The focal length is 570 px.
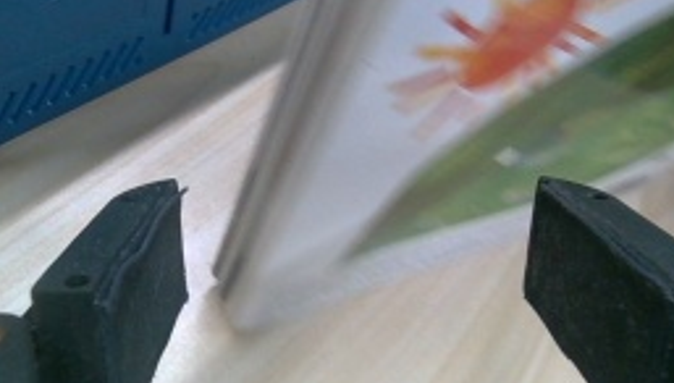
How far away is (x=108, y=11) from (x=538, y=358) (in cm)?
17.4

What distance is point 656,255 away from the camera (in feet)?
0.247

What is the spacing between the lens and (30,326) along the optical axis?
0.065 metres

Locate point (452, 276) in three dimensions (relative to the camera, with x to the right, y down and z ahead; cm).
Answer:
(3.9, 2.9, 19.8)

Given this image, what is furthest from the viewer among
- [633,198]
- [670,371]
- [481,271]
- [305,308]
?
[633,198]

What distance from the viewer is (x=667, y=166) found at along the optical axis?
27.6cm

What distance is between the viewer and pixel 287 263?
14.1cm

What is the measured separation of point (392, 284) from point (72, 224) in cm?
10.0

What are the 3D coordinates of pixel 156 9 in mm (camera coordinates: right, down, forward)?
(-58, -59, 179)

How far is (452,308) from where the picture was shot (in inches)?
7.51

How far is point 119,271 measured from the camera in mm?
70

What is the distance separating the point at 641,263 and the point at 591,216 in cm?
1.2

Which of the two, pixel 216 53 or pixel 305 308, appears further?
pixel 216 53

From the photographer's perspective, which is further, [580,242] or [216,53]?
[216,53]

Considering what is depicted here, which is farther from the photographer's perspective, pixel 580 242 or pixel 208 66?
pixel 208 66

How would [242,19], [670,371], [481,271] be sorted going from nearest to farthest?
[670,371], [481,271], [242,19]

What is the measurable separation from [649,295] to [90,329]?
0.221 ft

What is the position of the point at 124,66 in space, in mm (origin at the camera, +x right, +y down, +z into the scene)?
(-72, -42, 187)

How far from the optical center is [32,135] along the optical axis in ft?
0.563

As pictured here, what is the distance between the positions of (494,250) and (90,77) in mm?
152

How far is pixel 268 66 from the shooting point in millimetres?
226

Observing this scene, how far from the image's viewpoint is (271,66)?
22.6cm
